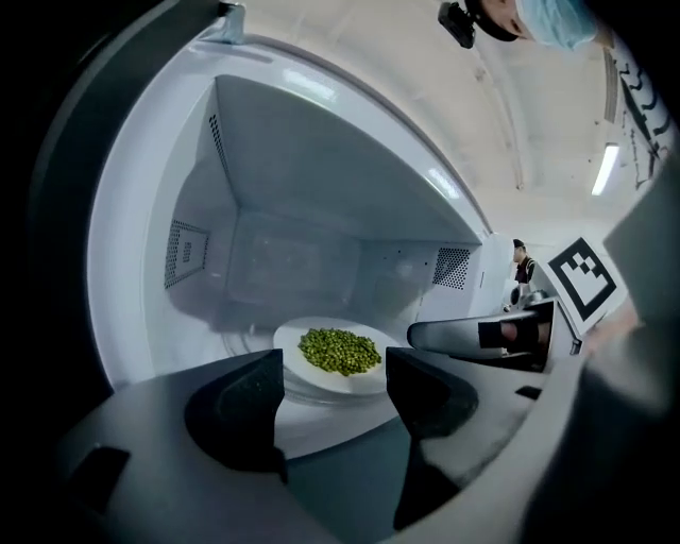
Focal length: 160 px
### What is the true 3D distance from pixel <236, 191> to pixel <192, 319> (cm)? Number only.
15.4

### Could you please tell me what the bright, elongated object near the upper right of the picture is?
It is a lit ceiling light.

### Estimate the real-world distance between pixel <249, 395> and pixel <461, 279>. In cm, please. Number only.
25.1

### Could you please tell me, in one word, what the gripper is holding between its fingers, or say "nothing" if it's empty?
Nothing

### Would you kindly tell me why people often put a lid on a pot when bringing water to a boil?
A lid traps heat and steam, so the water boils faster.

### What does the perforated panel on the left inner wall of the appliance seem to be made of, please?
It seems to be made of painted metal.

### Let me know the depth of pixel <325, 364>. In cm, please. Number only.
13.3

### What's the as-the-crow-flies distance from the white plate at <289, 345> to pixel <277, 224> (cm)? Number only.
22.9

